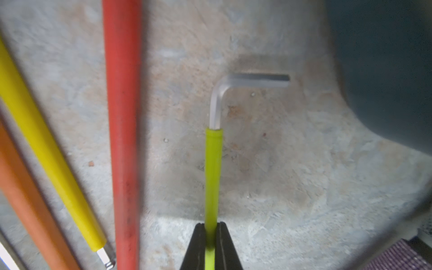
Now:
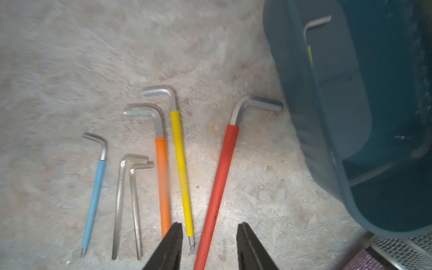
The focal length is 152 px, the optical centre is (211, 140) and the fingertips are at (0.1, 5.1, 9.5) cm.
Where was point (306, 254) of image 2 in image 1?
[304, 252]
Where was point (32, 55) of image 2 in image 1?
out of view
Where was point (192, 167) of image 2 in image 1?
[66, 124]
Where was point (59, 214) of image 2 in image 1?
out of view
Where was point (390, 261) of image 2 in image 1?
out of view
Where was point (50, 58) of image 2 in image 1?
out of view
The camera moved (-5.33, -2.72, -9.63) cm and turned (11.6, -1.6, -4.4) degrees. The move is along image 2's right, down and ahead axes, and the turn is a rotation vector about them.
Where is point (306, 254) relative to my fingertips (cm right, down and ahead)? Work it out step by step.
Same point in image 1: (304, 252)
Lens distortion: small
Corrected for the turn = (304, 252) rotated by (-11.6, 1.6, 4.4) degrees = (318, 321)
Parallax in y = 321 − 254 = 67 px
Pixels from centre = 321 − 140 = 181 px
Depth = (focal length × move down − pixels from centre × move ahead) / parallax = (152 × (-2.72) − 181 × (-9.63)) / 67 = (-413.44 − (-1743.03)) / 67 = 1329.59 / 67 = 19.8 cm
Right of the camera ≈ 12.5 cm
Down from the camera ≈ 13.9 cm
From the fingertips = (right, down, depth) − fingertips = (12.5, 13.9, 19.8) − (0.1, 5.1, 9.5) = (12.4, 8.8, 10.3) cm
If I closed now, would that point be between the fingertips? no
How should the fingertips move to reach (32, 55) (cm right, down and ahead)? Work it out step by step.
Same point in image 1: out of view, so can't triangulate
Estimated depth ≈ 16.4 cm
Right of the camera ≈ -19.3 cm
Down from the camera ≈ -8.6 cm
From the fingertips = (right, down, depth) − fingertips = (-19.3, -8.6, 16.4) − (0.1, 5.1, 9.5) = (-19.4, -13.7, 6.9) cm
If I closed now, would that point be between the fingertips? no
